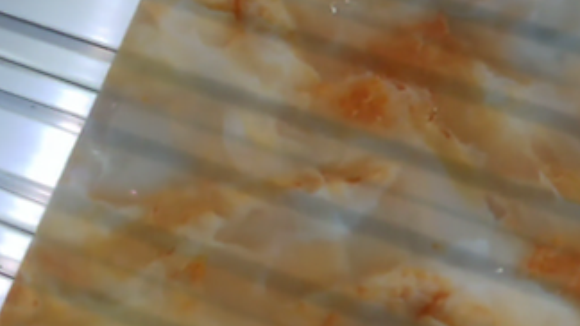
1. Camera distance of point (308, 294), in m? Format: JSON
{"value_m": 0.397}
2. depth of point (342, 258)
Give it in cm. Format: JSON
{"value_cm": 39.7}
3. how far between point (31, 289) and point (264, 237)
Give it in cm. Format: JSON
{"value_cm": 12.1}
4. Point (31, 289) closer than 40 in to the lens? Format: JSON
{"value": true}
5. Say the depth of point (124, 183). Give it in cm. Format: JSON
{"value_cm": 43.1}
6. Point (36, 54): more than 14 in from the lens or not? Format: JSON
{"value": true}
